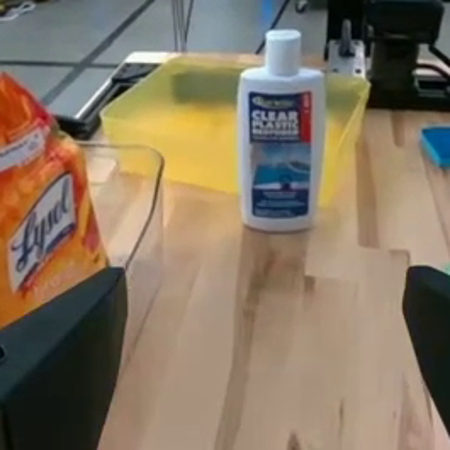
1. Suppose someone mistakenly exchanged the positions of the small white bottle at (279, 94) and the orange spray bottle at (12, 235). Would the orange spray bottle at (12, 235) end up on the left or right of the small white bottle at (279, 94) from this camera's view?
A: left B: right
B
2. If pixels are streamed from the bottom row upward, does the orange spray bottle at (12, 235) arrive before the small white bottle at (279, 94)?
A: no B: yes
B
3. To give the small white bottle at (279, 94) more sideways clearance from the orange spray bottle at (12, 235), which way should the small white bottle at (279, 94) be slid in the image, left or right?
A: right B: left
A
